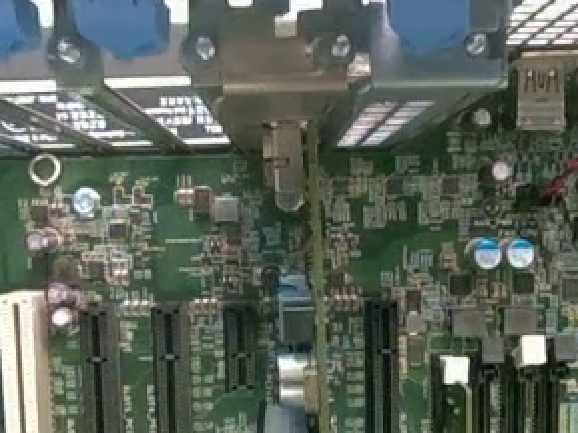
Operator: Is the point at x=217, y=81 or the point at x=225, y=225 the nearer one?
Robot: That would be the point at x=217, y=81.
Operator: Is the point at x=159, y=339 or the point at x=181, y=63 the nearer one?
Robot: That would be the point at x=181, y=63.
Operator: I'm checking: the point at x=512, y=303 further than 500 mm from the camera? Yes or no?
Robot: No.
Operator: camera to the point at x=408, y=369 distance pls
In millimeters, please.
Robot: 229 mm or so.
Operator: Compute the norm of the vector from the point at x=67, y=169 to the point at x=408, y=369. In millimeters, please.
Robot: My estimate is 115 mm.
